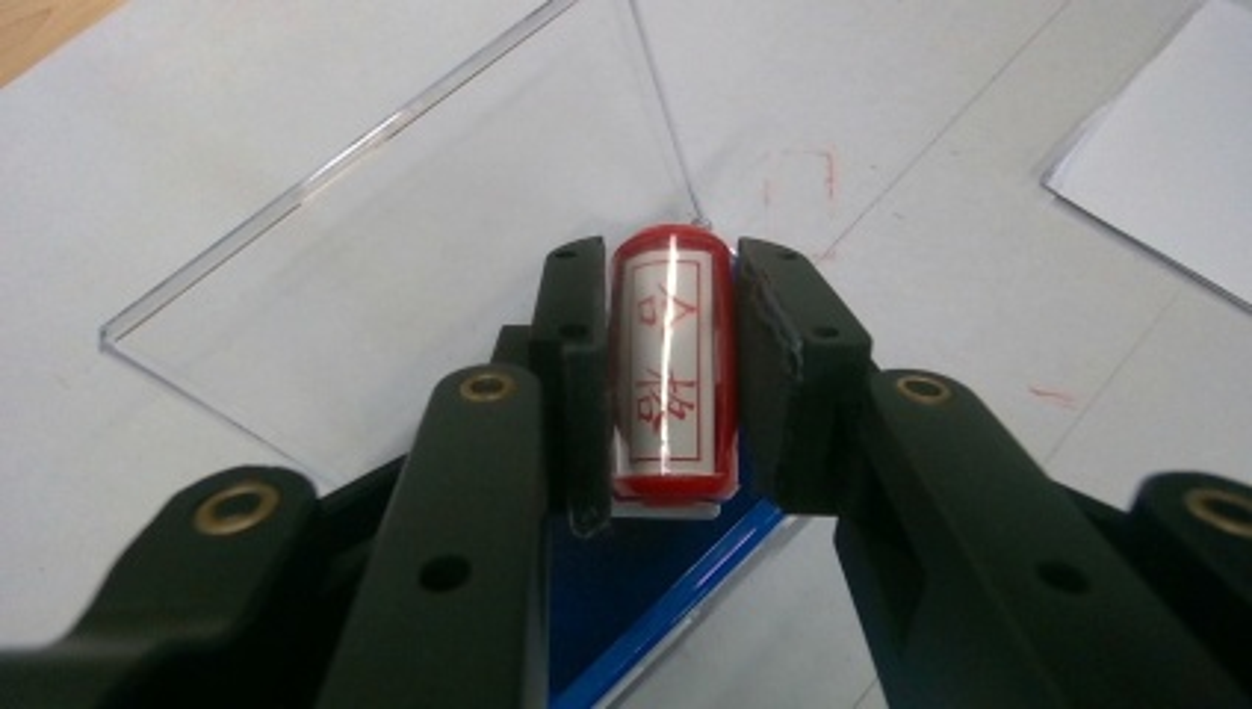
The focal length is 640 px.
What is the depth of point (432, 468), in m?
0.07
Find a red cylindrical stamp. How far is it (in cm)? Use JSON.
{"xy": [671, 355], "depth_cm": 10.4}
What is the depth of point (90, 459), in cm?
21.3
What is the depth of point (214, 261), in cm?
13.2
